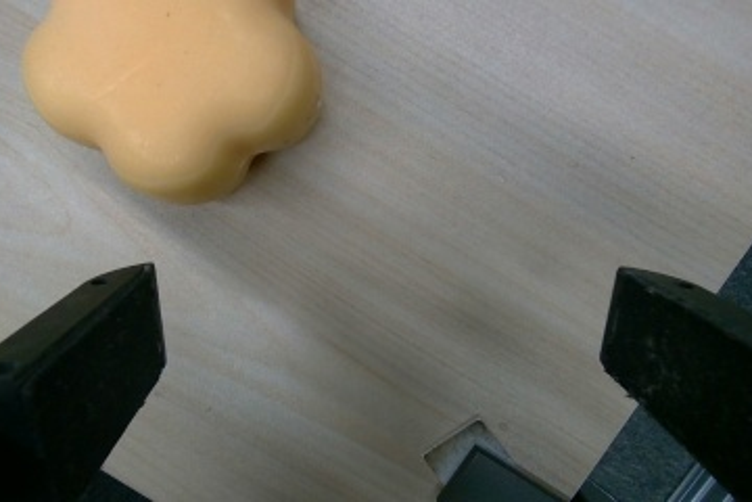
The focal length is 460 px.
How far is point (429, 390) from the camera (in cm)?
13.0
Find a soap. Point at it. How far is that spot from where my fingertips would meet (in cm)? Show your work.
Where the fingertips would meet: pixel (377, 277), depth ≈ 11.2 cm
Soap: pixel (172, 88), depth ≈ 9.1 cm
Ahead = object depth − fingertip depth = 9.1 − 11.2 = -2.1 cm
Right of the fingertips ≈ -4.3 cm
Down from the fingertips ≈ -3.9 cm
Distance = √(ahead² + right² + down²) = √((-2.1)² + (-4.3)² + (-3.9)²) = 6.2 cm
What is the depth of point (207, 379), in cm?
13.3
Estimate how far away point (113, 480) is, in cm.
13.8
